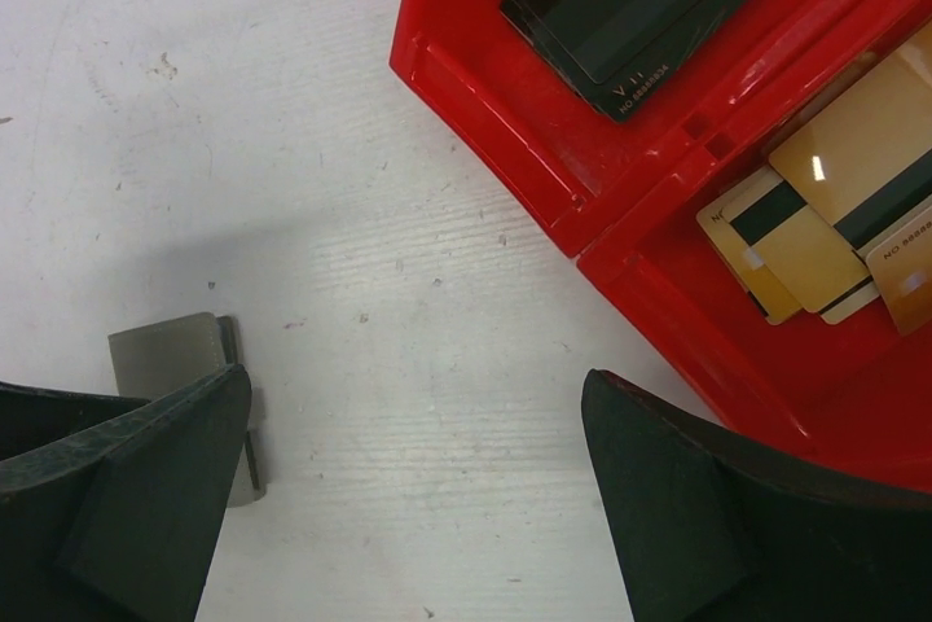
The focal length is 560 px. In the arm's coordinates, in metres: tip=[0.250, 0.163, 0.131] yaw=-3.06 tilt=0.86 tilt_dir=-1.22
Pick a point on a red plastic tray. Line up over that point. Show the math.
Red plastic tray: at (854, 395)
Spot straight below the gripper: (495, 335)
Error right in the picture ≈ 0.144 m
Error up in the picture ≈ -0.017 m
Picture right, in the arm's axes = (cos(yaw), sin(yaw)) = (cos(-3.06), sin(-3.06)) = (-0.997, -0.082)
Picture up, in the arm's axes = (-sin(yaw), cos(yaw)) = (0.082, -0.997)
Move = error right × picture right + error up × picture up = 0.144 × (-0.997, -0.082) + (-0.017) × (0.082, -0.997) = (-0.145, 0.005) m
New position = tip + move = (0.250, 0.163) + (-0.145, 0.005) = (0.105, 0.168) m
Distance to move = √((-0.145)² + 0.005²) = 0.145 m
Lined up to begin with (within 0.02 m)? 0.145 ≥ 0.02, so no
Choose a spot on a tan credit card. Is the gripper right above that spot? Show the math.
Tan credit card: at (923, 264)
Spot straight below the gripper: (495, 335)
Error right in the picture ≈ 0.162 m
Error up in the picture ≈ 0.034 m
Picture right, in the arm's axes = (cos(yaw), sin(yaw)) = (cos(-3.06), sin(-3.06)) = (-0.997, -0.082)
Picture up, in the arm's axes = (-sin(yaw), cos(yaw)) = (0.082, -0.997)
Move = error right × picture right + error up × picture up = 0.162 × (-0.997, -0.082) + 0.034 × (0.082, -0.997) = (-0.159, -0.047) m
New position = tip + move = (0.250, 0.163) + (-0.159, -0.047) = (0.091, 0.116) m
Distance to move = √((-0.159)² + (-0.047)²) = 0.166 m
Lined up (within 0.02 m)? 0.166 ≥ 0.02, so no
